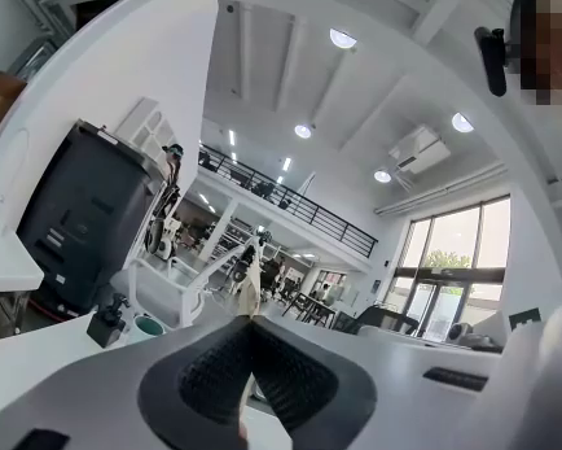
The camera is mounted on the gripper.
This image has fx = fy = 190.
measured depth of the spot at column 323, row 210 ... 6637 millimeters
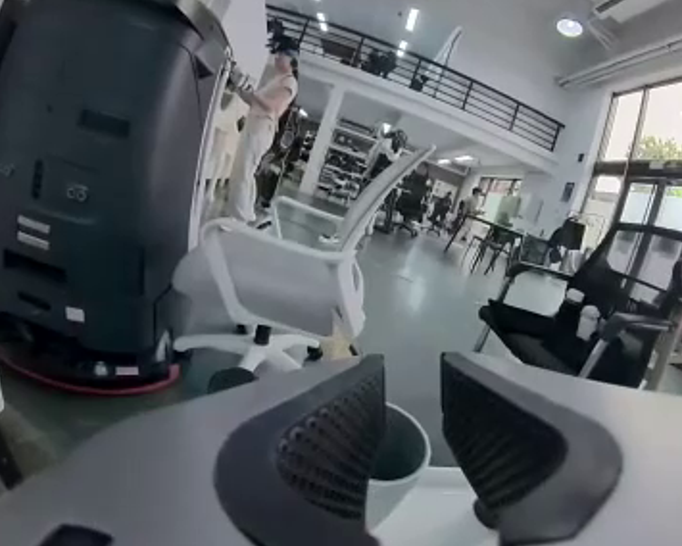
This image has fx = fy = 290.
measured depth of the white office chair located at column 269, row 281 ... 695 millimeters
